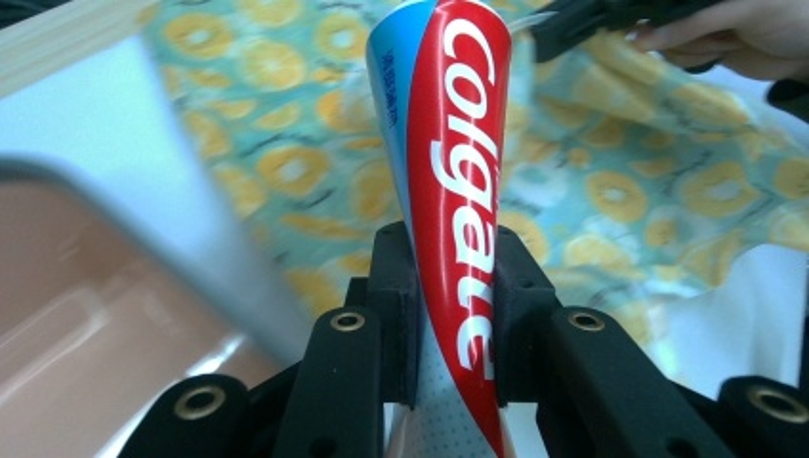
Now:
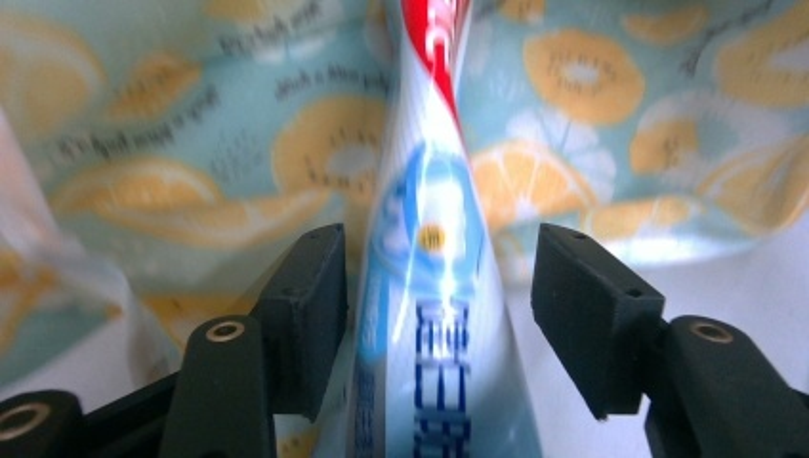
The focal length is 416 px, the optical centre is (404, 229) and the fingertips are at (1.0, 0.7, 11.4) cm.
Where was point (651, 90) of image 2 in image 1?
[650, 203]
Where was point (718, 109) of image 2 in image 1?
[684, 216]
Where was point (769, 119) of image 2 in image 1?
[709, 223]
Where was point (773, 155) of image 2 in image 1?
[711, 244]
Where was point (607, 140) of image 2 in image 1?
[632, 229]
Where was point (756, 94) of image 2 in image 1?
[702, 209]
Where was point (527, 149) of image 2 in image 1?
[593, 236]
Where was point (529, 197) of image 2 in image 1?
[598, 260]
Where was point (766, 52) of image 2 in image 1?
[706, 186]
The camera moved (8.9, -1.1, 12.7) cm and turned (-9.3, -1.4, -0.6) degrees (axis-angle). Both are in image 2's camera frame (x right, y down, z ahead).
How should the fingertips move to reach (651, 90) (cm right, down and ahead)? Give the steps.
Same point in image 1: (650, 203)
Lens distortion: small
Without the rotation = (650, 203) rotated by (9.3, 1.4, 0.6) degrees = (671, 136)
Parallax in y = 136 - 90 = 46 px
Pixels from centre = 136 - 229 = -93 px
Depth = (focal length * move down - pixels from centre * move ahead) / parallax = (416 * (-1.1) - (-93) * 12.7) / 46 = (-457.6 - (-1181.1)) / 46 = 723.5 / 46 = 15.7 cm
Right of the camera = (x - centre x) * depth / focal length = (651 - 404) * 15.7 / 416 = 9.3 cm
Down from the camera = (y - centre y) * depth / focal length = (90 - 229) * 15.7 / 416 = -5.2 cm
Offset = (right, down, depth) - fingertips = (9.3, -5.2, 15.7) - (1.0, 0.7, 11.4) = (8.3, -5.9, 4.3) cm
Between the fingers? no
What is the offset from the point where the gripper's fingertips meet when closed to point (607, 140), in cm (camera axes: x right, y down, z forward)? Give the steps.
Same point in image 1: (632, 229)
Lens distortion: small
Without the rotation = (632, 229) rotated by (9.3, 1.4, 0.6) degrees = (649, 163)
Parallax in x = 649 - 607 = 42 px
Pixels from centre = 649 - 404 = 245 px
Depth = (focal length * move right - pixels from centre * move ahead) / parallax = (416 * 8.9 - 245 * 12.7) / 42 = (3702.4 - 3111.5) / 42 = 590.9 / 42 = 14.1 cm
Right of the camera = (x - centre x) * depth / focal length = (607 - 404) * 14.1 / 416 = 6.9 cm
Down from the camera = (y - centre y) * depth / focal length = (140 - 229) * 14.1 / 416 = -3.0 cm
Offset = (right, down, depth) - fingertips = (6.9, -3.0, 14.1) - (1.0, 0.7, 11.4) = (5.9, -3.7, 2.7) cm
Between the fingers? no
